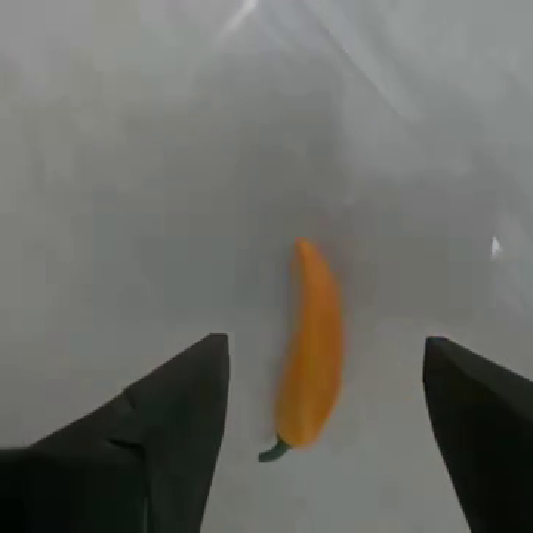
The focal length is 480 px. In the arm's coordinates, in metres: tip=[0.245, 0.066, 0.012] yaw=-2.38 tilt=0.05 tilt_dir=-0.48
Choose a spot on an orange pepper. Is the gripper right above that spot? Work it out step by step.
Orange pepper: at (310, 348)
Where the gripper would land: (328, 322)
Error right in the image ≈ -0.004 m
Error up in the image ≈ -0.007 m
Image right, in the arm's axes = (cos(yaw), sin(yaw)) = (cos(-2.38), sin(-2.38)) = (-0.724, -0.690)
Image up, in the arm's axes = (-sin(yaw), cos(yaw)) = (0.690, -0.724)
Move = error right × image right + error up × image up = -0.004 × (-0.724, -0.690) + (-0.007) × (0.690, -0.724) = (-0.002, 0.008) m
Goal = tip + move = (0.245, 0.066) + (-0.002, 0.008) = (0.243, 0.074) m
Length of the move = √((-0.002)² + 0.008²) = 0.008 m
Lined up (within 0.02 m)? 0.008 < 0.02, so yes
